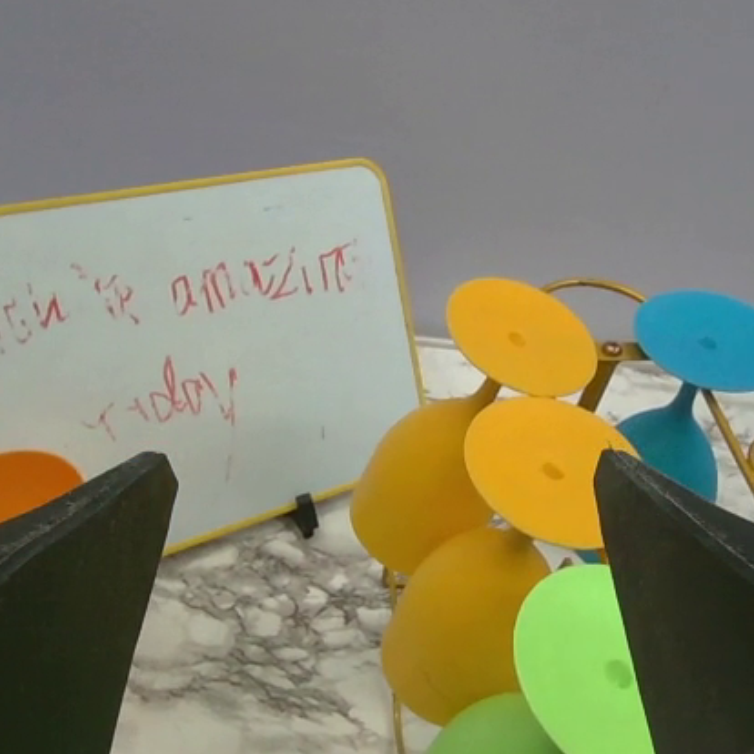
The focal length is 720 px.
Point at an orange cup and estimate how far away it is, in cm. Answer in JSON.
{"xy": [0, 487], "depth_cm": 44.5}
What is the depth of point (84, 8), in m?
0.561
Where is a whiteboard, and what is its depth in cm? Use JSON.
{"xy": [215, 323], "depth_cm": 56.2}
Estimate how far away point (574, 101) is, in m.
0.638
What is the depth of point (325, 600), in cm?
58.2
